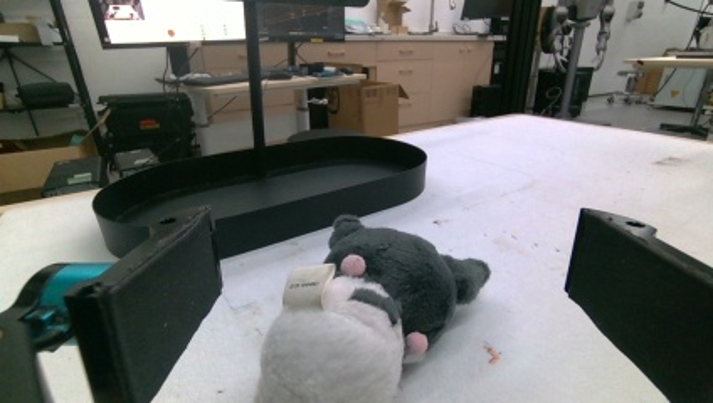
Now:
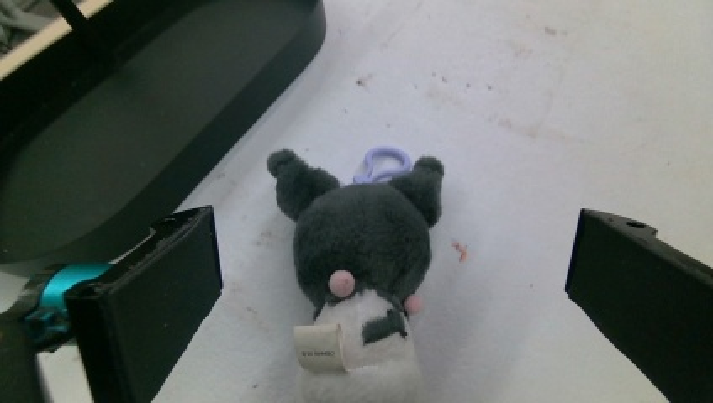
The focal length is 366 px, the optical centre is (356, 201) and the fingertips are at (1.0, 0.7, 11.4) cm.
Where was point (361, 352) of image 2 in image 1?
[342, 302]
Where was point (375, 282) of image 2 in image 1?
[384, 284]
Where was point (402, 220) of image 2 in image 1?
[429, 253]
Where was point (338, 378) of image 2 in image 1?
[311, 312]
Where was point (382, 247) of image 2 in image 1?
[402, 259]
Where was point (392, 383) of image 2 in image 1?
[361, 341]
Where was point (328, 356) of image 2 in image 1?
[312, 286]
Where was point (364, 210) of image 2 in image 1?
[397, 235]
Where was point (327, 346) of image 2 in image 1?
[314, 278]
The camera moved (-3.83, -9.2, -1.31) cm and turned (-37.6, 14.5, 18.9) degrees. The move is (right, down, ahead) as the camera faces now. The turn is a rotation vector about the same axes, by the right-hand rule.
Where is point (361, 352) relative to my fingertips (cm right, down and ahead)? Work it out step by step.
Match in image 1: (342, 302)
Lens distortion: small
Corrected for the turn = (342, 302) rotated by (37.6, -14.5, -18.9) degrees = (236, 71)
Shift in y = 71 - 352 = -281 px
Pixels from centre = 71 - 201 = -130 px
Depth = (focal length * move down - pixels from centre * move ahead) / shift = (366 * (-9.2) - (-130) * (-1.31)) / (-281) = (-3367.2 - 170.3) / (-281) = -3537.5 / (-281) = 12.6 cm
Right of the camera = (x - centre x) * depth / focal length = (361 - 356) * 12.6 / 366 = 0.2 cm
Down from the camera = (y - centre y) * depth / focal length = (352 - 201) * 12.6 / 366 = 5.2 cm
From the fingertips = (right, down, depth) - fingertips = (0.2, 5.2, 12.6) - (1.0, 0.7, 11.4) = (-0.8, 4.5, 1.2) cm
Between the fingers? no
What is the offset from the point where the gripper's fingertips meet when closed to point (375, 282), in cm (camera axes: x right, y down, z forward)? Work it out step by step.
Match in image 1: (384, 284)
Lens distortion: small
Corrected for the turn = (384, 284) rotated by (37.6, -14.5, -18.9) degrees = (272, 36)
Shift in y = 36 - 282 = -246 px
Pixels from centre = 36 - 201 = -165 px
Depth = (focal length * move down - pixels from centre * move ahead) / shift = (366 * (-9.2) - (-165) * (-1.31)) / (-246) = (-3367.2 - 216.15) / (-246) = -3583.35 / (-246) = 14.6 cm
Right of the camera = (x - centre x) * depth / focal length = (375 - 356) * 14.6 / 366 = 0.8 cm
Down from the camera = (y - centre y) * depth / focal length = (282 - 201) * 14.6 / 366 = 3.2 cm
From the fingertips = (right, down, depth) - fingertips = (0.8, 3.2, 14.6) - (1.0, 0.7, 11.4) = (-0.2, 2.5, 3.2) cm
Between the fingers? no
